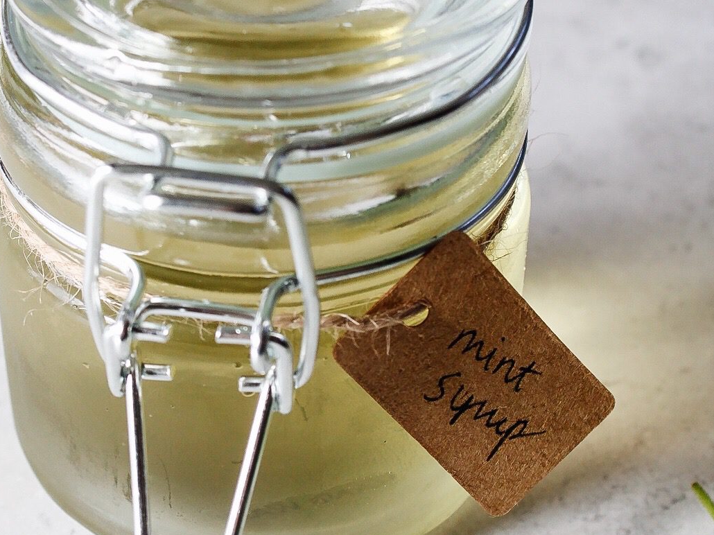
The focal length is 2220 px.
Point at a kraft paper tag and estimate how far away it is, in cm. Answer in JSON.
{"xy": [475, 374], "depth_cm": 33.7}
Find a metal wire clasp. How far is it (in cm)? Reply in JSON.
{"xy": [231, 330], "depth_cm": 31.4}
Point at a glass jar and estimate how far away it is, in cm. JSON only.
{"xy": [251, 88], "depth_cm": 31.0}
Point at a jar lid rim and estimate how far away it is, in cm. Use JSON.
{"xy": [287, 73], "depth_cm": 31.2}
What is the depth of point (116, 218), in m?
0.324
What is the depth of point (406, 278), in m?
0.326
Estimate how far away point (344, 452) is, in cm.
33.9
